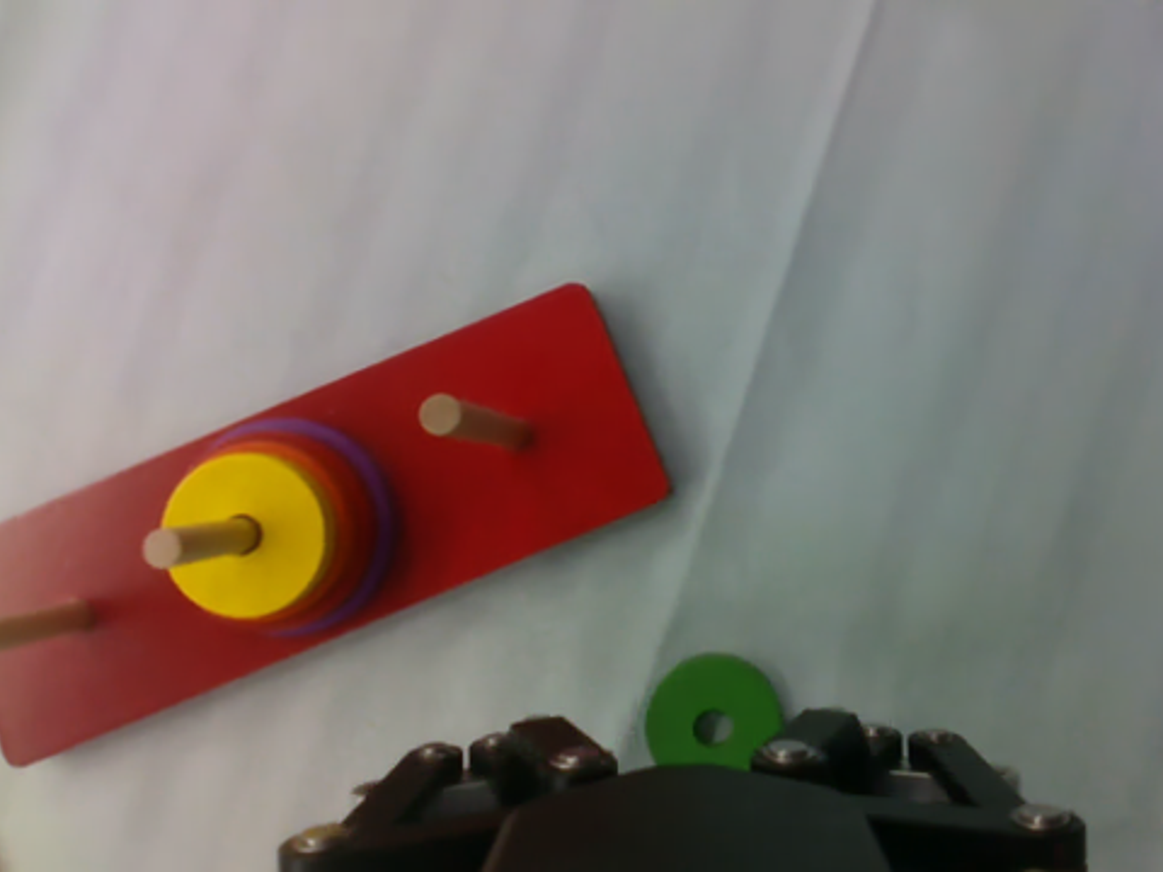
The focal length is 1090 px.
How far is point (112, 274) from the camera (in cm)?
28.5
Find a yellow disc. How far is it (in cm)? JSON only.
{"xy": [250, 584], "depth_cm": 23.9}
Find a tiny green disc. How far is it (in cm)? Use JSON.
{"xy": [713, 686], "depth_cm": 27.2}
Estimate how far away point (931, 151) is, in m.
0.278
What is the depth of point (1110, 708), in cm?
27.3
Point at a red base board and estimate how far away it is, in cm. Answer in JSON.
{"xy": [493, 505], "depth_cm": 26.9}
